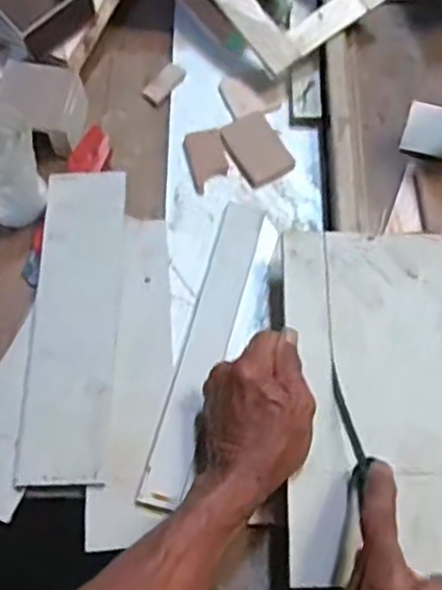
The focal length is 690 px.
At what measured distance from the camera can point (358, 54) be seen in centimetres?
65.5

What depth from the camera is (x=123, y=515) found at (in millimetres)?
495

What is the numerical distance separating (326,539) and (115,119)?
1.341 ft

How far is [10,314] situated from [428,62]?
0.448m

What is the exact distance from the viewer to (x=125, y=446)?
1.679 ft

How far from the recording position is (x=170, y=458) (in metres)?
0.509

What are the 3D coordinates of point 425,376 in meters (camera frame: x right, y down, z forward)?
(0.151, 0.060, 0.506)

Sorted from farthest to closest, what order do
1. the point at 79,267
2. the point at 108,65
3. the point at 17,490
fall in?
the point at 108,65
the point at 79,267
the point at 17,490

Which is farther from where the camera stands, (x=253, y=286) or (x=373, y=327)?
(x=253, y=286)

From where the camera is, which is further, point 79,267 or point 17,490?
point 79,267

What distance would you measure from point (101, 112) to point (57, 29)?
0.258ft

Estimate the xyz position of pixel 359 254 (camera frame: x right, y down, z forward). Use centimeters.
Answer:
(10.8, -3.1, 54.0)

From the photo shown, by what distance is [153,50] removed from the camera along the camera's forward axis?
66.8cm

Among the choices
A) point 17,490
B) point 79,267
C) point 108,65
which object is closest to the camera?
point 17,490

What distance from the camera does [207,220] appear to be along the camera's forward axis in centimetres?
59.8

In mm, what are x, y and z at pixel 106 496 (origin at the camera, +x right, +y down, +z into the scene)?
(-82, 146, 499)

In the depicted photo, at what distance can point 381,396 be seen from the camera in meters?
0.498

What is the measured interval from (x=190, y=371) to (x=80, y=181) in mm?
190

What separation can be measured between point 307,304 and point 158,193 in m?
0.180

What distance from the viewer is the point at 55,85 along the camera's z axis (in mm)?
590

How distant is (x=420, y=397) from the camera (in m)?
0.499

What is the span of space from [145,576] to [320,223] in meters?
0.340

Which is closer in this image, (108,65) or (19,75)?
(19,75)
